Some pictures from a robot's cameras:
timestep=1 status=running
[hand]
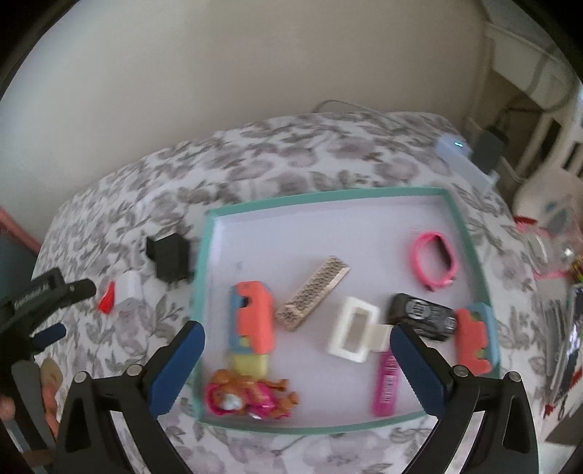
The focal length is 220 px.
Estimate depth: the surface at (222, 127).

Its depth is about 41.9 centimetres.

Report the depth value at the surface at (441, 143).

About 26.8 centimetres.

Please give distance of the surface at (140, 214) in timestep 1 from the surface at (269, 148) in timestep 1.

Straight line: 25.5 centimetres.

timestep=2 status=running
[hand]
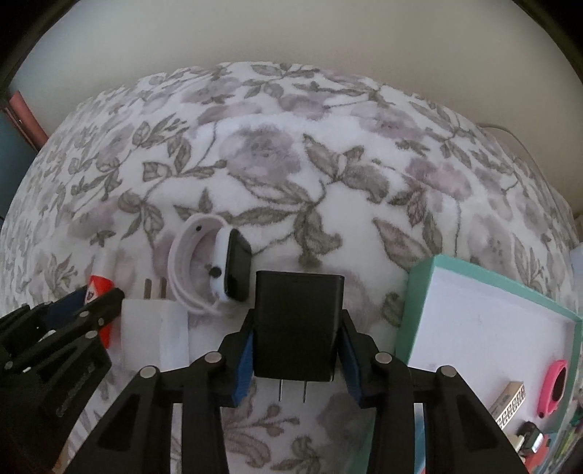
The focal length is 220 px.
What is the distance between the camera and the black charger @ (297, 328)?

9.6 centimetres from the camera.

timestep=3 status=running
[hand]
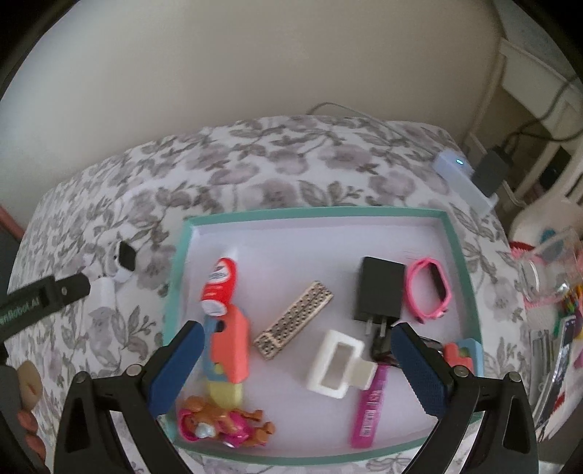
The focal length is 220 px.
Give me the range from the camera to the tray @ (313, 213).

It's about 22.6 centimetres away.

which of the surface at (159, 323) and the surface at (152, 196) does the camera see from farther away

the surface at (152, 196)

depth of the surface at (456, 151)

Approximately 31.3 centimetres.

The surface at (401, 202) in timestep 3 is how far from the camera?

25.9 centimetres, roughly.

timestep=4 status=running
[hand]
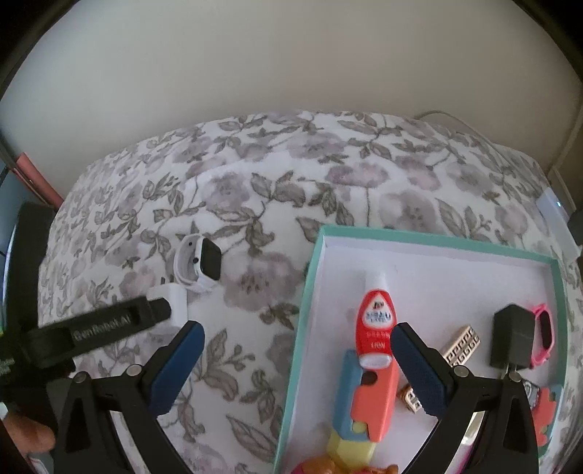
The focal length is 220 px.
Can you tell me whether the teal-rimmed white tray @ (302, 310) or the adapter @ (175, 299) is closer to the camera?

The teal-rimmed white tray, by the look of it.

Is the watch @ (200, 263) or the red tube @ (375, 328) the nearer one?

The red tube sits closer.

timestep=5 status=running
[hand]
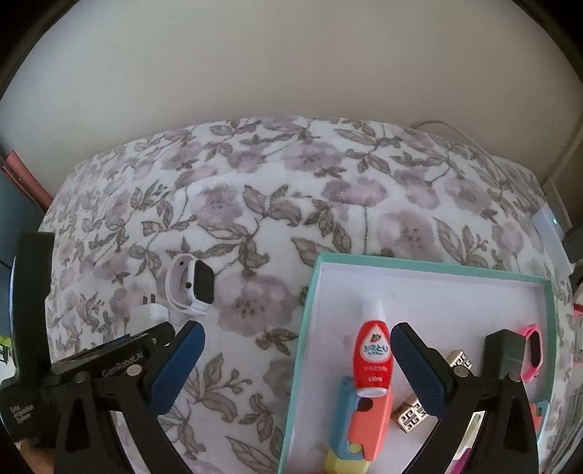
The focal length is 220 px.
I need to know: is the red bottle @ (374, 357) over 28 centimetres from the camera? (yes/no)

No.

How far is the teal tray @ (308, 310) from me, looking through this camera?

It's about 15.9 centimetres away.

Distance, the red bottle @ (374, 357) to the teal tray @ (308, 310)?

5.8 centimetres or so.

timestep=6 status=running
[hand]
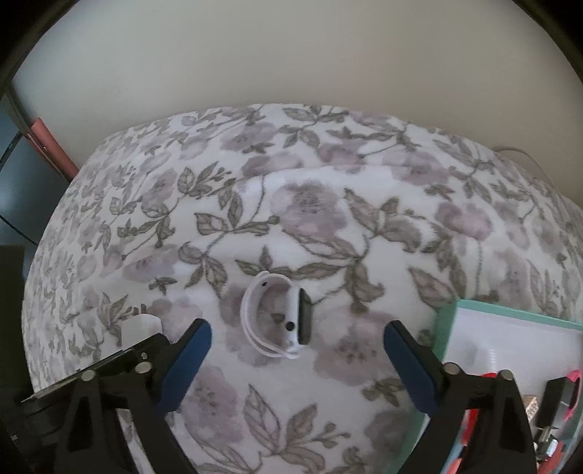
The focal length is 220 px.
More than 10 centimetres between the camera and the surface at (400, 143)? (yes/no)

Yes.

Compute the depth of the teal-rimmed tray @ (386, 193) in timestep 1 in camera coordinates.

23.7 centimetres.

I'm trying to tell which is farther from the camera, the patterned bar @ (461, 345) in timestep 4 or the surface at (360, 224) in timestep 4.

The surface at (360, 224) in timestep 4 is farther.

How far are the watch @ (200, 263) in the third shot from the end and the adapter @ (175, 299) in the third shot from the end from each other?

About 4.4 centimetres, straight-line.

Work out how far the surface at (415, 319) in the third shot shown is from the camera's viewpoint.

Around 19.2 centimetres.

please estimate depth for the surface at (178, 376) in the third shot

Depth: 7.3 centimetres.

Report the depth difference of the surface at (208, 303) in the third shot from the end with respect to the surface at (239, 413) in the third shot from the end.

It's 4.8 centimetres farther away.

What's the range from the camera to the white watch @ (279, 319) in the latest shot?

Depth: 16.5 centimetres.

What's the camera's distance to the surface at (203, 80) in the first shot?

It's about 31.8 centimetres away.

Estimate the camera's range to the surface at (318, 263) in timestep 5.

It's roughly 17.0 centimetres from the lens.

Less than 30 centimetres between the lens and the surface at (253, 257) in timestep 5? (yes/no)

Yes.

